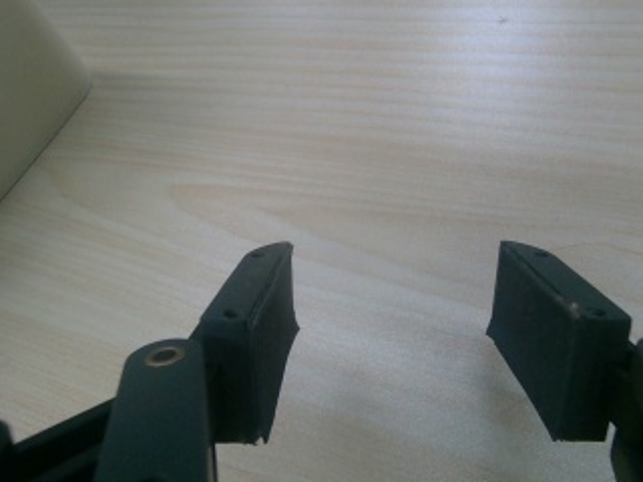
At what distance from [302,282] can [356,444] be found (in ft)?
0.180

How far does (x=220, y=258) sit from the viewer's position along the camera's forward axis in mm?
166

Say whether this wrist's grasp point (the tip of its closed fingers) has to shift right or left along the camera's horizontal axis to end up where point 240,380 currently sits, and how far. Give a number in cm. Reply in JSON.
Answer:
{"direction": "left", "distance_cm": 3.1}

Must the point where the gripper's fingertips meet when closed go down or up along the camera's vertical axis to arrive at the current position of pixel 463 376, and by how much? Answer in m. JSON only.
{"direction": "down", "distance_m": 0.032}

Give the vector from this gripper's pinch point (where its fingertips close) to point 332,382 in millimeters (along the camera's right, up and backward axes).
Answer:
(-14, -36, -20)

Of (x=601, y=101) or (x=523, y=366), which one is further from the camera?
(x=601, y=101)

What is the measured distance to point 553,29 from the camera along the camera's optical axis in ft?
0.591

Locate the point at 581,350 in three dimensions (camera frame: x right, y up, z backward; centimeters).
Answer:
(4.2, -1.8, -6.7)

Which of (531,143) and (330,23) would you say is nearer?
(531,143)

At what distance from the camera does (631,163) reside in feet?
0.459

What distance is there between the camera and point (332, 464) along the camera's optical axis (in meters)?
0.120

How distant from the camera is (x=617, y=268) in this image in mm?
125

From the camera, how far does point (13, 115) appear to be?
20.9 centimetres

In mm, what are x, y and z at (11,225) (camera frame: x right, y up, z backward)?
(-137, 7, -204)

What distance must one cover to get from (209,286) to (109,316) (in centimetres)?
3.9

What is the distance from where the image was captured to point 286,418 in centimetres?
13.0

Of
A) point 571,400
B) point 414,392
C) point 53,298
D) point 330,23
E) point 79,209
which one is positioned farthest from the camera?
point 330,23

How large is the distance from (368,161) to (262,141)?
0.050 meters

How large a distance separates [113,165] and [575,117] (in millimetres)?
197

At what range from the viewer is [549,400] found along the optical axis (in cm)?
7.5

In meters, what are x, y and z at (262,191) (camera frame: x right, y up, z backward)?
(-0.023, 0.020, -0.176)

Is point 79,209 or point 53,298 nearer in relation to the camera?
point 53,298

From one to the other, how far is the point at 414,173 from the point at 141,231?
0.366ft

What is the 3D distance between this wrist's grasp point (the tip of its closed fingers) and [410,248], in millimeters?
38

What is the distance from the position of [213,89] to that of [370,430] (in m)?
0.172

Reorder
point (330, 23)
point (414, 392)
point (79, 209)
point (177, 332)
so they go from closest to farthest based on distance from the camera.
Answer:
point (414, 392) → point (177, 332) → point (79, 209) → point (330, 23)

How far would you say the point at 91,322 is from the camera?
6.54 inches
